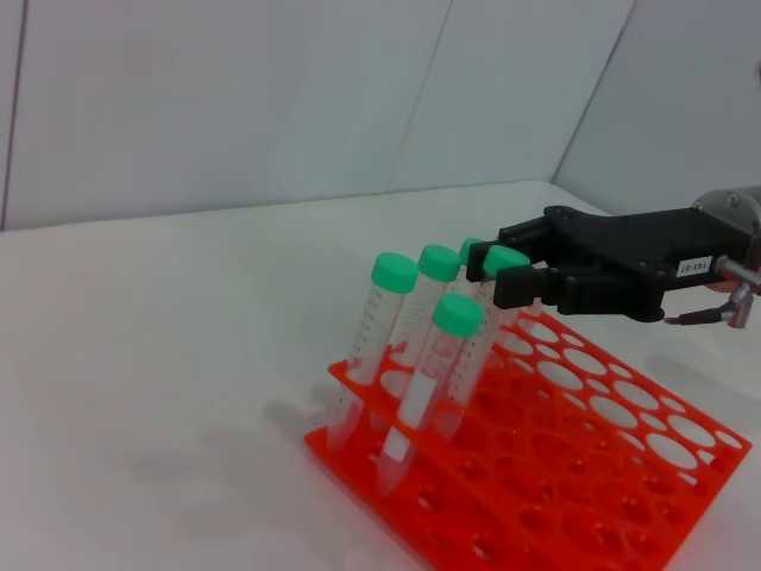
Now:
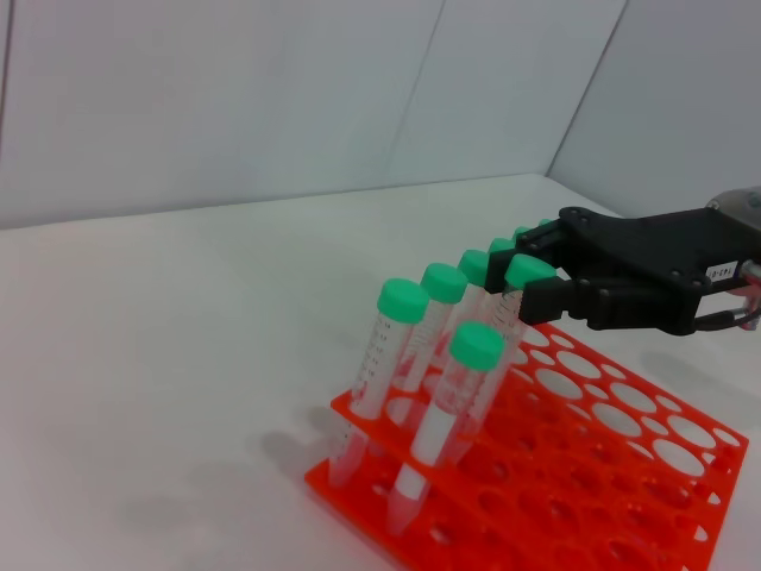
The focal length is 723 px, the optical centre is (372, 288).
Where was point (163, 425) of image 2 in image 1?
[168, 393]
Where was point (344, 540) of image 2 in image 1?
[342, 509]
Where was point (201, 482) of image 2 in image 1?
[204, 447]
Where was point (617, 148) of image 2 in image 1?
[623, 156]
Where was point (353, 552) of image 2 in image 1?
[351, 520]
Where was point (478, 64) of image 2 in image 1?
[486, 67]
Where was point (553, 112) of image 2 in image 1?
[560, 119]
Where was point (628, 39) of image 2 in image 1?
[635, 49]
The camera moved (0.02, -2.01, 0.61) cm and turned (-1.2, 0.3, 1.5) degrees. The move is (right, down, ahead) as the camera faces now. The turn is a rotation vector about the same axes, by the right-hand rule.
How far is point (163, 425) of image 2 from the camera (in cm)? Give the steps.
In image 1: (168, 393)
Lens distortion: small
Corrected for the turn = (168, 393) rotated by (1.2, -0.3, -1.5) degrees = (167, 383)
Shift in y = 383 − 425 = -42 px
Pixels from centre = 383 − 288 = 95 px
Depth = (focal length × move down − pixels from centre × move ahead) ÷ shift = (723 × (-2.01) − 95 × 0.61) ÷ (-42) = (-1453.23 − 57.95) ÷ (-42) = -1511.18 ÷ (-42) = 36.0 cm
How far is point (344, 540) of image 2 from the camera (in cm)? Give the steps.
In image 1: (342, 509)
Lens distortion: small
Corrected for the turn = (342, 509) rotated by (1.2, -0.3, -1.5) degrees = (344, 493)
Shift in y = 493 − 540 = -47 px
Pixels from centre = 493 − 288 = 205 px
Depth = (focal length × move down − pixels from centre × move ahead) ÷ shift = (723 × (-2.01) − 205 × 0.61) ÷ (-47) = (-1453.23 − 125.05) ÷ (-47) = -1578.28 ÷ (-47) = 33.6 cm
